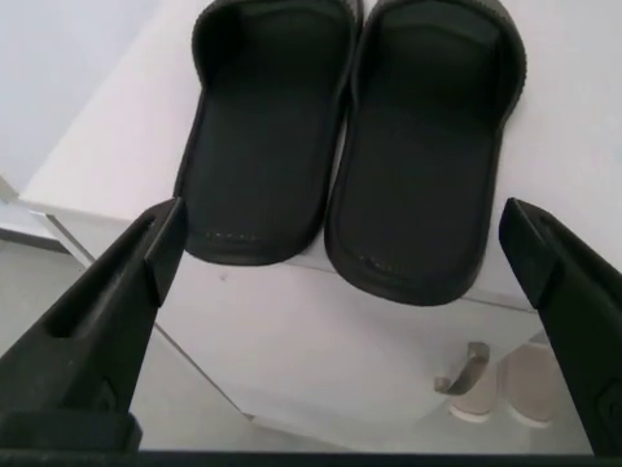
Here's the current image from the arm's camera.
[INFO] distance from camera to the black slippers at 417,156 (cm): 22.0
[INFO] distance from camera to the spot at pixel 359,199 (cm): 21.3
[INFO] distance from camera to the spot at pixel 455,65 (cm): 23.7
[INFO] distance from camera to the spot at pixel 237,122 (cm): 24.0
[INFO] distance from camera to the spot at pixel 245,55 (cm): 26.0
